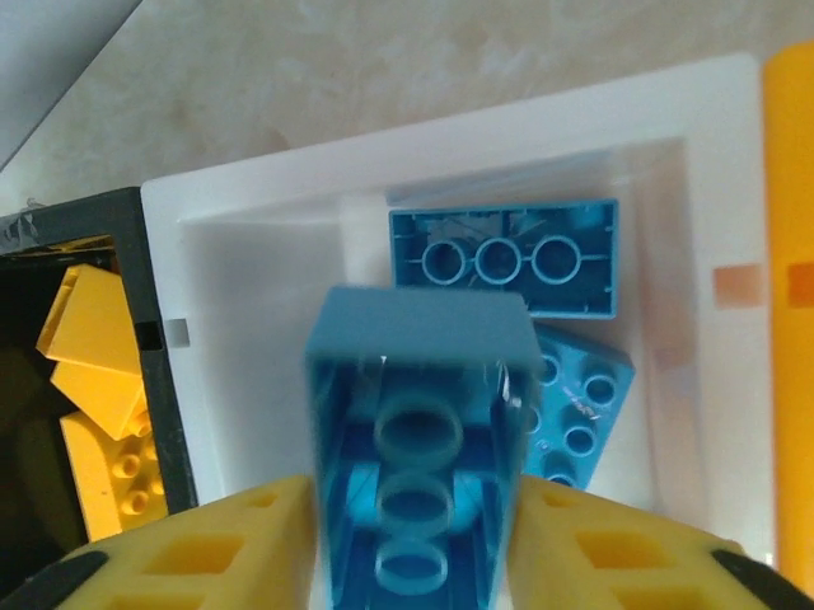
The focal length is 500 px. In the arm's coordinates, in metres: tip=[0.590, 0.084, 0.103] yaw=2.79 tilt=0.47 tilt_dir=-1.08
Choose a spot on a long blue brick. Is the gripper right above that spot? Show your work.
Long blue brick: at (420, 383)
Where the gripper would land: (410, 499)
Error right in the image ≈ 0.007 m
Error up in the image ≈ 0.027 m
Image right, in the arm's axes = (cos(yaw), sin(yaw)) = (cos(2.79), sin(2.79)) = (-0.939, 0.344)
Image up, in the arm's axes = (-sin(yaw), cos(yaw)) = (-0.344, -0.939)
Move = error right × image right + error up × image up = 0.007 × (-0.939, 0.344) + 0.027 × (-0.344, -0.939) = (-0.016, -0.023) m
Goal = tip + move = (0.590, 0.084) + (-0.016, -0.023) = (0.574, 0.061) m
Distance to move = √((-0.016)² + (-0.023)²) = 0.028 m
Lined up (within 0.02 m)? 0.028 ≥ 0.02, so no
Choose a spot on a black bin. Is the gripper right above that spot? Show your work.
Black bin: at (159, 407)
Where the gripper would land: (410, 499)
Error right in the image ≈ -0.068 m
Error up in the image ≈ 0.007 m
Image right, in the arm's axes = (cos(yaw), sin(yaw)) = (cos(2.79), sin(2.79)) = (-0.939, 0.344)
Image up, in the arm's axes = (-sin(yaw), cos(yaw)) = (-0.344, -0.939)
Move = error right × image right + error up × image up = -0.068 × (-0.939, 0.344) + 0.007 × (-0.344, -0.939) = (0.061, -0.030) m
Goal = tip + move = (0.590, 0.084) + (0.061, -0.030) = (0.651, 0.054) m
Distance to move = √(0.061² + (-0.030)²) = 0.068 m
Lined up (within 0.02 m)? 0.068 ≥ 0.02, so no
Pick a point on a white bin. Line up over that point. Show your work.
White bin: at (256, 216)
Where the gripper would land: (410, 499)
Error right in the image ≈ -0.040 m
Error up in the image ≈ 0.053 m
Image right, in the arm's axes = (cos(yaw), sin(yaw)) = (cos(2.79), sin(2.79)) = (-0.939, 0.344)
Image up, in the arm's axes = (-sin(yaw), cos(yaw)) = (-0.344, -0.939)
Move = error right × image right + error up × image up = -0.040 × (-0.939, 0.344) + 0.053 × (-0.344, -0.939) = (0.019, -0.064) m
Goal = tip + move = (0.590, 0.084) + (0.019, -0.064) = (0.609, 0.020) m
Distance to move = √(0.019² + (-0.064)²) = 0.067 m
Already lined up (within 0.02 m)? 0.067 ≥ 0.02, so no
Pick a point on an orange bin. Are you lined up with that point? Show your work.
Orange bin: at (789, 254)
Where the gripper would land: (410, 499)
Error right in the image ≈ 0.058 m
Error up in the image ≈ 0.046 m
Image right, in the arm's axes = (cos(yaw), sin(yaw)) = (cos(2.79), sin(2.79)) = (-0.939, 0.344)
Image up, in the arm's axes = (-sin(yaw), cos(yaw)) = (-0.344, -0.939)
Move = error right × image right + error up × image up = 0.058 × (-0.939, 0.344) + 0.046 × (-0.344, -0.939) = (-0.070, -0.023) m
Goal = tip + move = (0.590, 0.084) + (-0.070, -0.023) = (0.520, 0.061) m
Distance to move = √((-0.070)² + (-0.023)²) = 0.074 m
Lined up (within 0.02 m)? 0.074 ≥ 0.02, so no
